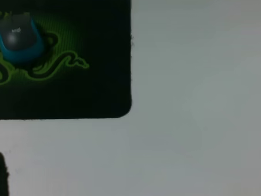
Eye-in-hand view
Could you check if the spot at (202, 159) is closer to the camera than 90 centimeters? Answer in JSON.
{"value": true}

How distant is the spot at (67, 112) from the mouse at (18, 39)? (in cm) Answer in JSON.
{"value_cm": 11.6}

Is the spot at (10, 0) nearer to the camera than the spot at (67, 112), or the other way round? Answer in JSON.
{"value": "spot at (67, 112)"}

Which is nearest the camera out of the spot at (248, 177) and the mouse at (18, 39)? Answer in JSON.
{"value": "spot at (248, 177)"}

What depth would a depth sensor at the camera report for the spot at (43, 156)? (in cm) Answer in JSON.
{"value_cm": 40.0}

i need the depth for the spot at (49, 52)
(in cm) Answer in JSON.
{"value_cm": 49.1}

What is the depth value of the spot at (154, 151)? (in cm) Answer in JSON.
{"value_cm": 40.2}

